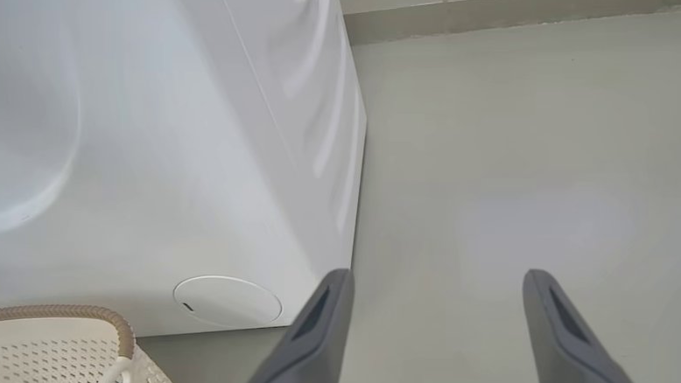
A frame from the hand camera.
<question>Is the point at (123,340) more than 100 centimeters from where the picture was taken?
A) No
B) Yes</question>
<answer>A) No</answer>
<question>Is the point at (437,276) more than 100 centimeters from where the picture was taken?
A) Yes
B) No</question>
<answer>B) No</answer>
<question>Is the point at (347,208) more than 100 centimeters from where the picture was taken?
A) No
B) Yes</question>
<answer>A) No</answer>
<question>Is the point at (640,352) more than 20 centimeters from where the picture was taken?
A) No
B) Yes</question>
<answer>B) Yes</answer>
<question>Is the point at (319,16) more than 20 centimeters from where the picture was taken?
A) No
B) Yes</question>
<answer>B) Yes</answer>
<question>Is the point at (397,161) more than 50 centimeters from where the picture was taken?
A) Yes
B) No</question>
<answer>A) Yes</answer>
